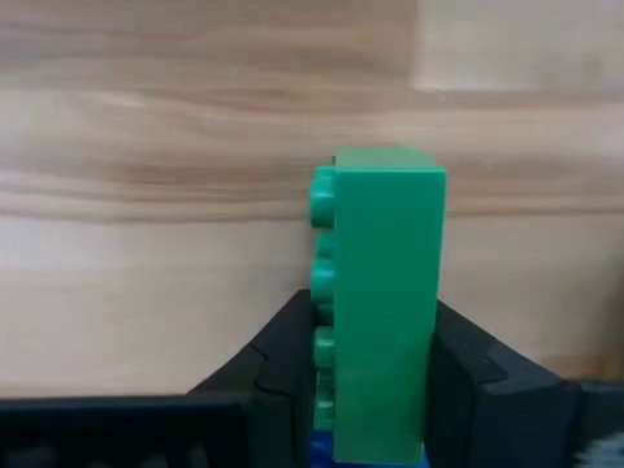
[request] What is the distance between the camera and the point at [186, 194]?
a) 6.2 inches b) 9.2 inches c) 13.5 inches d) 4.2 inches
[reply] d
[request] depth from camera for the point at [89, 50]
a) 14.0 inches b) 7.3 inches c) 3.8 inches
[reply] c
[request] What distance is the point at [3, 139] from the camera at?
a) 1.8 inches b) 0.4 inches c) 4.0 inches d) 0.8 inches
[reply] c
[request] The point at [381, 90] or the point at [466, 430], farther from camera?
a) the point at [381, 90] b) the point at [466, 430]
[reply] a
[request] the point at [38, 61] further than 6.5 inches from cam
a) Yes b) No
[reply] b
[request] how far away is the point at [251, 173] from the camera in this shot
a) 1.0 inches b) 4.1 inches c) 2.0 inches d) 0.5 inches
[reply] b
